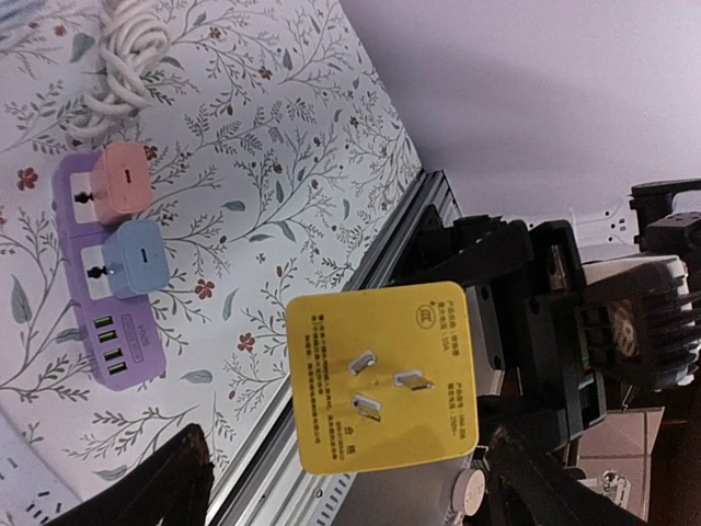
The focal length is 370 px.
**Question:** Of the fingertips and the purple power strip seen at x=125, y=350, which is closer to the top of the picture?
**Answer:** the purple power strip seen at x=125, y=350

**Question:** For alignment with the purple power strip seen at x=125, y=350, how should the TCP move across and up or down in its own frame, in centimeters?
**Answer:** 14.5cm to the left; 5.6cm down

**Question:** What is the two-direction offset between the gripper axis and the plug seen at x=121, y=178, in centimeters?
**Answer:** 13.0cm to the left; 5.1cm up

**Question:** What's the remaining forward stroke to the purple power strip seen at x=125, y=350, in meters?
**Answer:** approximately 0.102m

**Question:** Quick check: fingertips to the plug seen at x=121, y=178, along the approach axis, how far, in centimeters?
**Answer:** approximately 12.3cm

